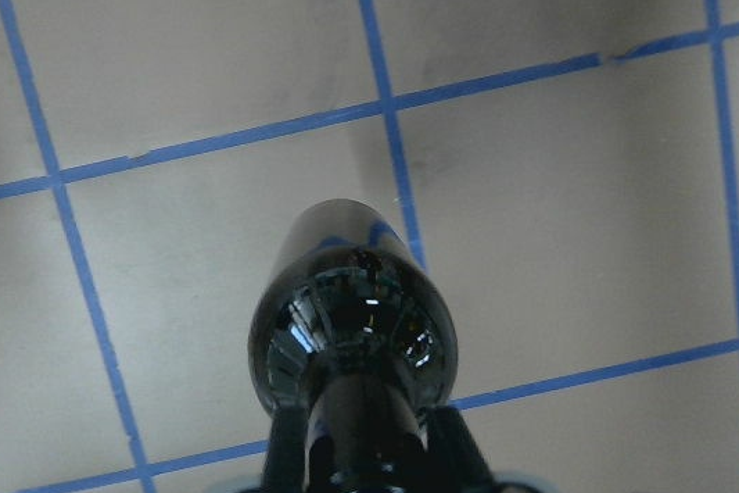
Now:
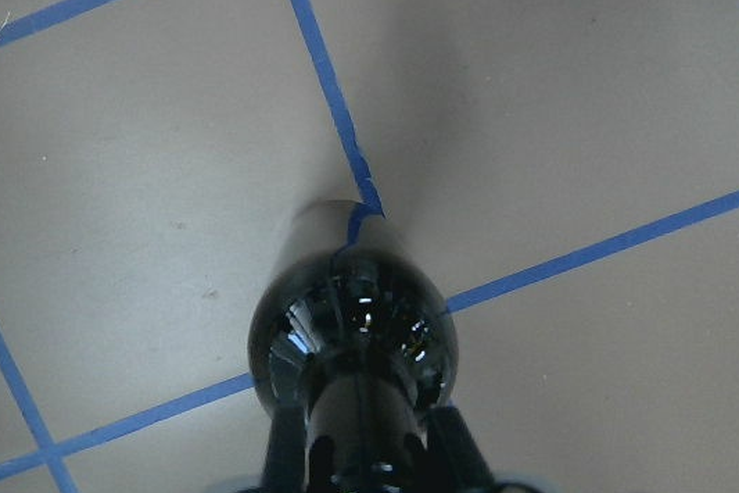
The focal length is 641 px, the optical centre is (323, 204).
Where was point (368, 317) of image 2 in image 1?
moved
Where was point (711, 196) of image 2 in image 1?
hidden
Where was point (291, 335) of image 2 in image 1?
moved
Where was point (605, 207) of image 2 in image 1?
hidden
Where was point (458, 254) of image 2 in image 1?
[179, 429]
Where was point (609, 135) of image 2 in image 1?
hidden
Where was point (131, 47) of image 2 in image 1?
out of view
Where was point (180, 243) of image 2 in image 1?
out of view
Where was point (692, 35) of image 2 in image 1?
hidden
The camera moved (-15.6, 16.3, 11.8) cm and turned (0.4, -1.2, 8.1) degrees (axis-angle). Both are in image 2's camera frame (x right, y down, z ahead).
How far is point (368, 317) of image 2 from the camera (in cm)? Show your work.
Match in image 1: it moved, so can't triangulate
Estimated depth ~ 20.2 cm
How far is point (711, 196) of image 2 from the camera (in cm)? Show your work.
Match in image 1: hidden, so can't triangulate
Estimated depth ~ 38.2 cm
